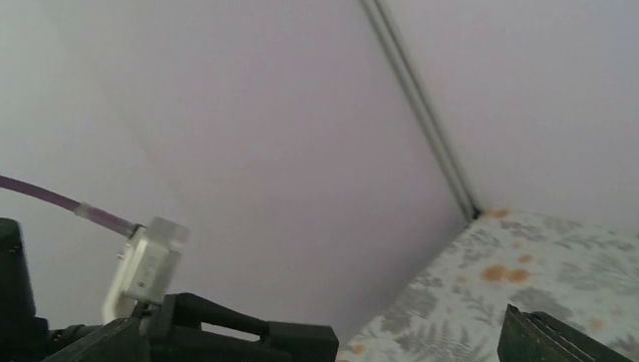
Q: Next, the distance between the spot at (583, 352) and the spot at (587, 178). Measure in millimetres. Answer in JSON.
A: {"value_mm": 644}
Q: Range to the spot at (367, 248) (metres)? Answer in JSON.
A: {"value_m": 0.79}
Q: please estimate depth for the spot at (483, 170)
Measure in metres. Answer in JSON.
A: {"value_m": 0.79}
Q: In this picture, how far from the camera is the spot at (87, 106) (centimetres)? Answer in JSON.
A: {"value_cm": 57}
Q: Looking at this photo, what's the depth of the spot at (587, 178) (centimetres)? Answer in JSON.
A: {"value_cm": 62}
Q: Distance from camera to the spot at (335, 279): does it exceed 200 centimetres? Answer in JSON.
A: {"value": false}
